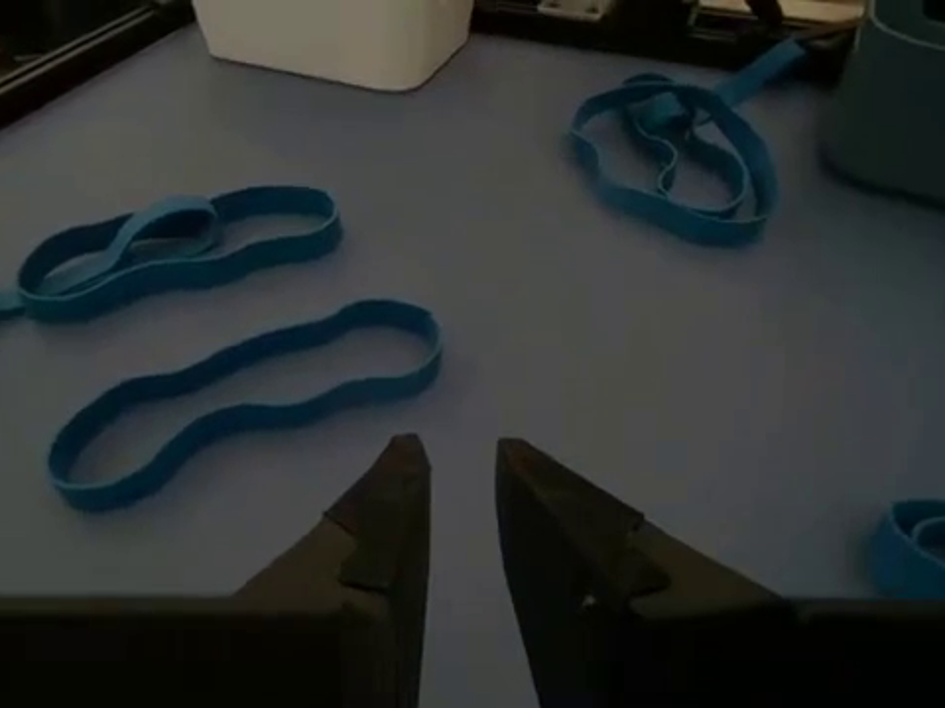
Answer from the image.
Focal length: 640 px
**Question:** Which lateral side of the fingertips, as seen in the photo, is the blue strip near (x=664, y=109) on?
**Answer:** right

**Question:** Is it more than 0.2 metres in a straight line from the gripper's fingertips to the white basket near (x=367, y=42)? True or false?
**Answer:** True.

